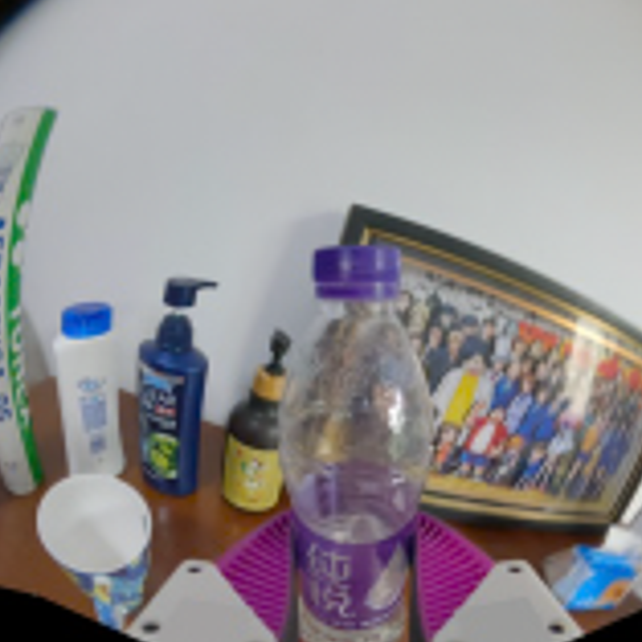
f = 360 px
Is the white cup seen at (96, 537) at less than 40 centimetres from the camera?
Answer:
yes
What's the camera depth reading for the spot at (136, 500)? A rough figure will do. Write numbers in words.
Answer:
twenty-two centimetres
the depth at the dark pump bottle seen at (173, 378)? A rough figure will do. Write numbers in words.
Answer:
thirty-one centimetres
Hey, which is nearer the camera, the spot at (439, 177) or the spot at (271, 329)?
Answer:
the spot at (439, 177)
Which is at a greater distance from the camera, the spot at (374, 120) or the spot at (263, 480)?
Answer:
the spot at (374, 120)
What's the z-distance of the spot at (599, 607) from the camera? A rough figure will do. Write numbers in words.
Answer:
twenty-three centimetres
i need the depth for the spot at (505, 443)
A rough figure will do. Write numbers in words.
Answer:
forty centimetres
